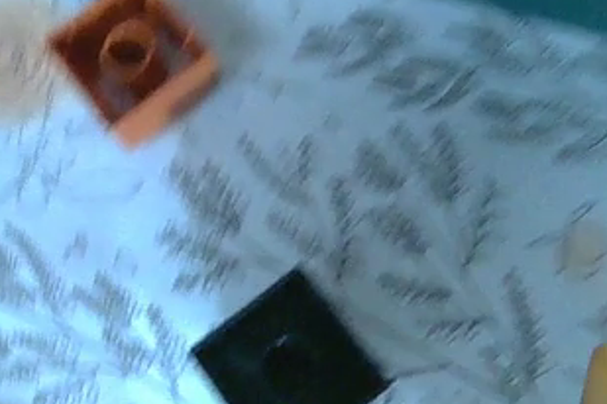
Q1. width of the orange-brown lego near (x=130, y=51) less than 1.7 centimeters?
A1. no

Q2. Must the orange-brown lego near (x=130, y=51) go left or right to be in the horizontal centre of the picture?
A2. right

